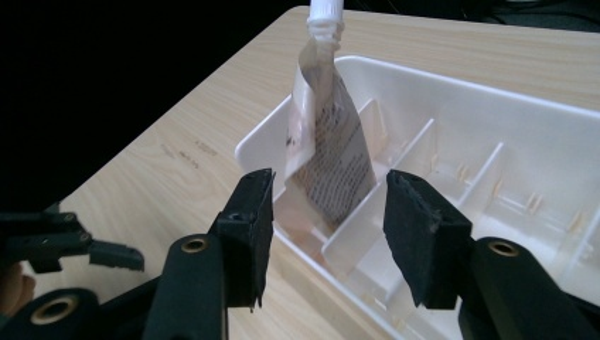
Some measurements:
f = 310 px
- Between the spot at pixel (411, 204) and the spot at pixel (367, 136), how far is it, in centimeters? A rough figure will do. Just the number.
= 19
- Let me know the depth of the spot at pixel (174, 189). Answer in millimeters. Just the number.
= 364
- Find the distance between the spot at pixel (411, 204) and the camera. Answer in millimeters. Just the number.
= 82
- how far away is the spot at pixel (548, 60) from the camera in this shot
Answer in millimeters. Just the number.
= 290
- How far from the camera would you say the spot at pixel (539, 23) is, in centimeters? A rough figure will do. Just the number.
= 118
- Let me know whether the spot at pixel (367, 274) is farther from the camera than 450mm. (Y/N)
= N
